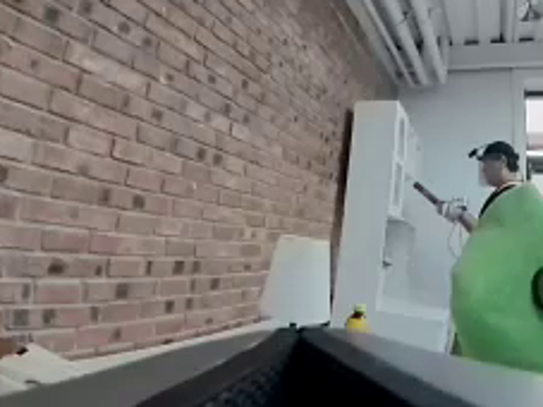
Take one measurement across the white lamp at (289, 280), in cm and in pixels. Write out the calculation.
Real size ≈ 13.4 cm
Endpoints: (266, 280), (328, 280)
Apparent size = 328 − 266 = 62 px
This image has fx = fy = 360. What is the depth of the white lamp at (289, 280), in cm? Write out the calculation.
Distance = focal length × real size / apparent size = 360 × 13.4 / 62 = 77.8 cm
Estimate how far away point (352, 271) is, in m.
1.951
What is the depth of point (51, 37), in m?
0.671
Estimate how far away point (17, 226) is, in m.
0.620
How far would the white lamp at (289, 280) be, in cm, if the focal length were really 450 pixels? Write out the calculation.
Distance = focal length × real size / apparent size = 450 × 13.4 / 62 = 97.3 cm
